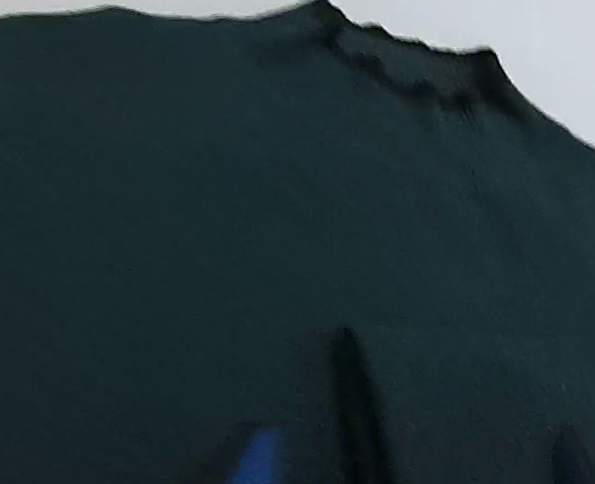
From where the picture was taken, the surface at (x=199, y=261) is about 0.158 m away.
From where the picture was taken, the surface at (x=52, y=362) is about 0.127 m away.
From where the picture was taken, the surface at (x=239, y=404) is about 0.138 m away.
